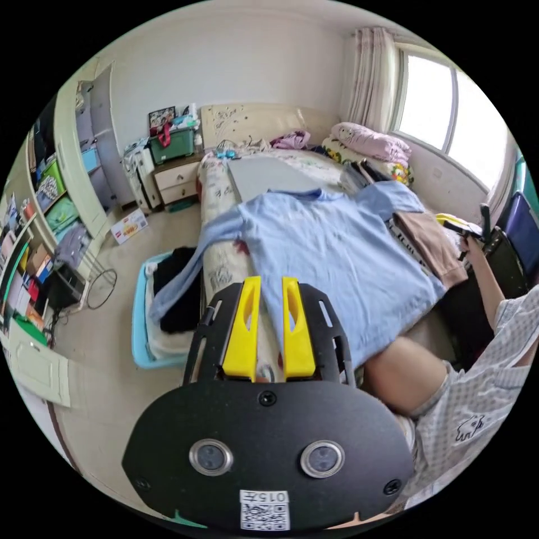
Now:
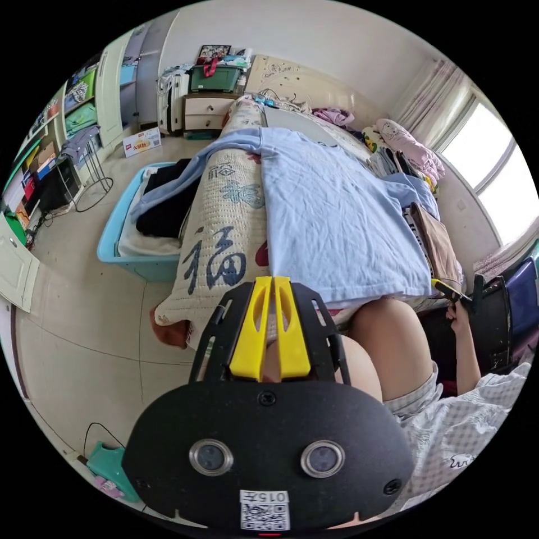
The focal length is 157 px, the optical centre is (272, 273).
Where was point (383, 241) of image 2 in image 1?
[375, 288]
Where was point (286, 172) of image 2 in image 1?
[274, 262]
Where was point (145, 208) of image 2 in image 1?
[163, 312]
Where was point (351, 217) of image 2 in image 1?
[341, 282]
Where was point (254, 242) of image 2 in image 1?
[272, 352]
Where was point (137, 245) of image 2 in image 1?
[167, 345]
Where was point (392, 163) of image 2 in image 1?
[361, 176]
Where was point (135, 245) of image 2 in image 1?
[164, 345]
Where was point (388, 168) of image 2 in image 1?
[359, 182]
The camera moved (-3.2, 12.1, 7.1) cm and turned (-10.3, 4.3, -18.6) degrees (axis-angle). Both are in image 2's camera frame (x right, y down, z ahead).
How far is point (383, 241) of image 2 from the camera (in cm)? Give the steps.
Match in image 1: (375, 288)
Lens distortion: too large to triangulate
Depth by eye: about 29.4 cm
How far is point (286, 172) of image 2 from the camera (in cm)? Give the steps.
Match in image 1: (274, 262)
Lens distortion: too large to triangulate
Depth by eye: about 29.6 cm
